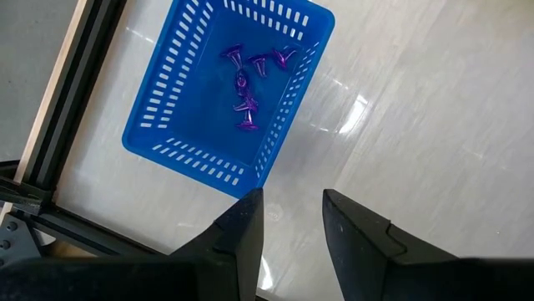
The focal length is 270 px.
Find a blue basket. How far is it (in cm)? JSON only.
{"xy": [182, 133], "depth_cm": 25.3}
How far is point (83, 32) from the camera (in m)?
0.24
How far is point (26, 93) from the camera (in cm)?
87.6
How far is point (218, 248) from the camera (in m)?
0.06
